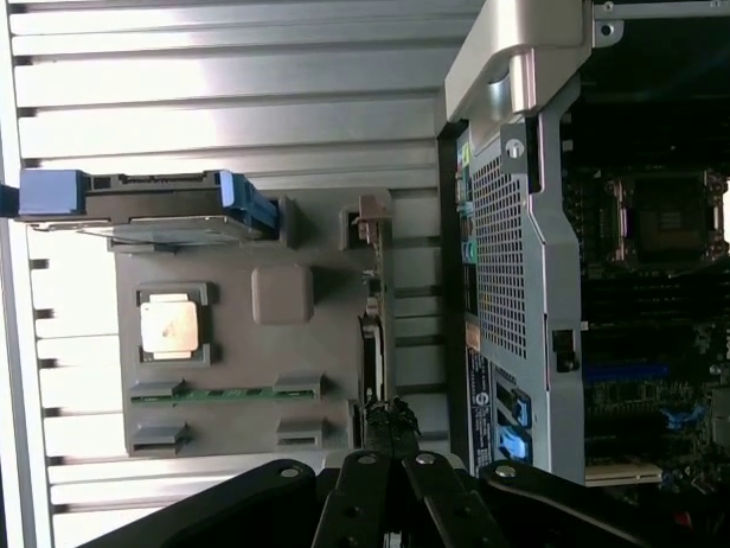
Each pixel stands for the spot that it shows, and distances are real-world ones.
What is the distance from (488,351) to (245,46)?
0.298 meters

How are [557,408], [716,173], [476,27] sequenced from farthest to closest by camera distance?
[716,173], [476,27], [557,408]

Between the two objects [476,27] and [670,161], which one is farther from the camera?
[670,161]

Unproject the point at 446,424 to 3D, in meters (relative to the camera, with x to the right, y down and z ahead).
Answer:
(0.066, 0.123, 0.378)

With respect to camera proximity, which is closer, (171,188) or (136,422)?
(171,188)

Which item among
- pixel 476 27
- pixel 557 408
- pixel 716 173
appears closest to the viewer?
pixel 557 408

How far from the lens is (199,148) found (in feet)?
1.224

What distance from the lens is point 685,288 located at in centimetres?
36.2

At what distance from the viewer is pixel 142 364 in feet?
1.166

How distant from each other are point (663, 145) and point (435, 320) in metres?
0.224

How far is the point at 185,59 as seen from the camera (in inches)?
14.63

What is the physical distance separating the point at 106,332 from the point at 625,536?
38.8 cm

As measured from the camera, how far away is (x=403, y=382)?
14.95 inches

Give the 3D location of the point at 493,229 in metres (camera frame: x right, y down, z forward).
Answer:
(0.078, -0.027, 0.284)

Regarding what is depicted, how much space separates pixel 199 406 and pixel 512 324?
253mm

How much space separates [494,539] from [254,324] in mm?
314

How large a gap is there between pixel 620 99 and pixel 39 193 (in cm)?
38.6

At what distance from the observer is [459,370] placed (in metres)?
0.365

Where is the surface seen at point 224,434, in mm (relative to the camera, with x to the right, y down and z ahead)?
(-113, 129, 371)

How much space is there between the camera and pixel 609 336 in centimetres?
36.3

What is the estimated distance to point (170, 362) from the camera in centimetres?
35.5

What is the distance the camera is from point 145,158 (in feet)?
1.222

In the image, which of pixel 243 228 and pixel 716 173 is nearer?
pixel 243 228
